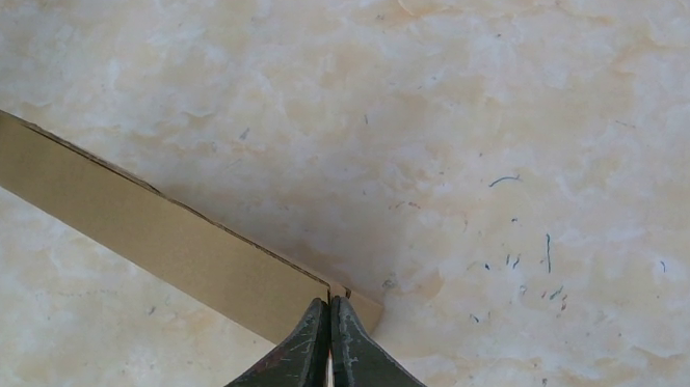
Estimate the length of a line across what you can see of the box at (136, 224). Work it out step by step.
Physical span ≈ 3.1 cm
Edges: (121, 254), (155, 189)
Span in the image = √((155 - 121)² + (254 - 189)²) = 73 px
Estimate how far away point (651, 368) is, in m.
0.26
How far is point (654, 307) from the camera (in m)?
0.27
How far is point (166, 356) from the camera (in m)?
0.31
